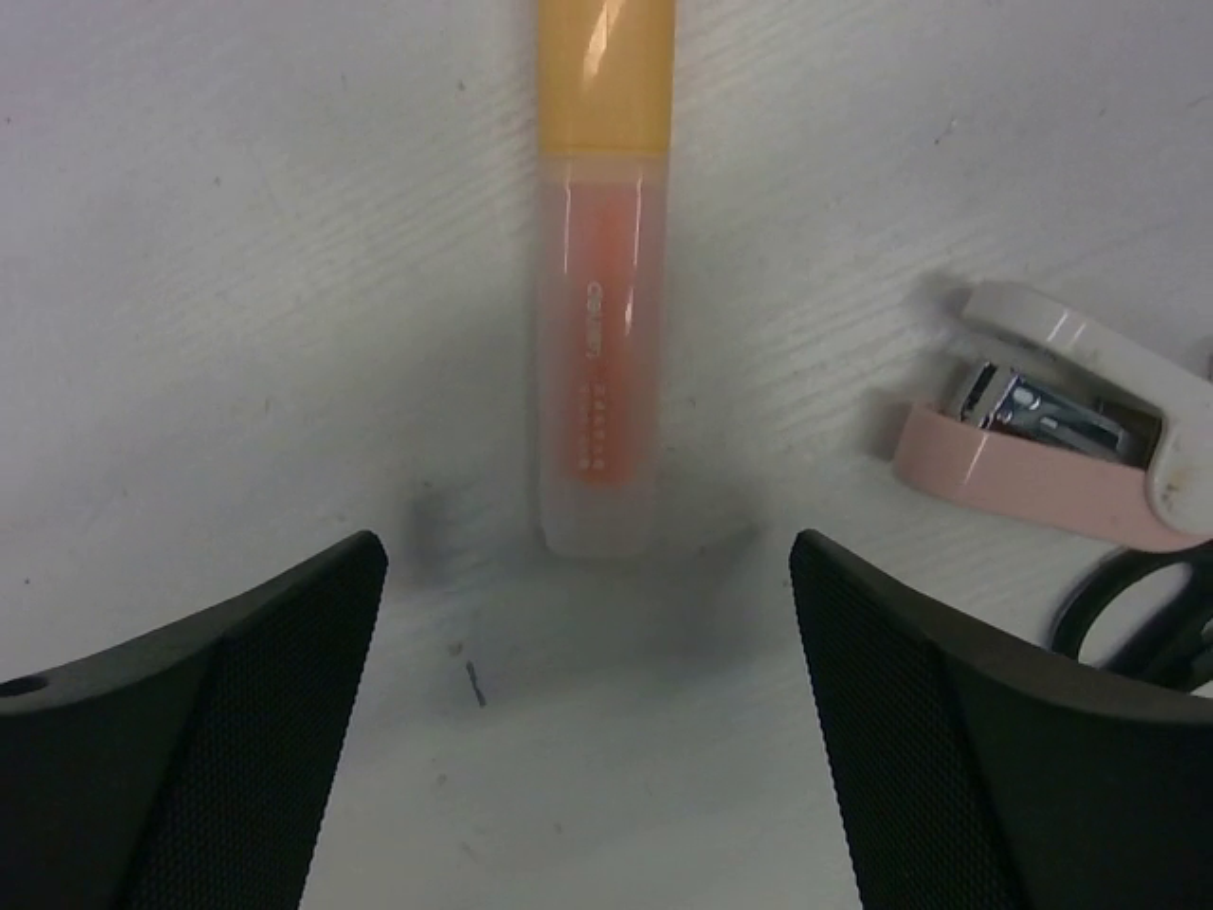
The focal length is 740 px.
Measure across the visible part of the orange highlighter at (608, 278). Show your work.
Actual size ≈ 2.2 cm
Endpoints: (541, 278), (662, 278)
Size in pixels = 662 - 541 = 121 px
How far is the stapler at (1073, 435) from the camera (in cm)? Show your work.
Actual size ≈ 3.7 cm
Endpoints: (1044, 524), (1108, 331)
Size in pixels = sqrt((1108 - 1044)^2 + (524 - 331)^2) = 203 px
Depth = focal length * actual size / size in pixels = 740 * 3.7 / 203 = 13.5 cm
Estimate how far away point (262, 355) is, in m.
0.149
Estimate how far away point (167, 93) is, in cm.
13.5
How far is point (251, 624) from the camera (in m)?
0.098
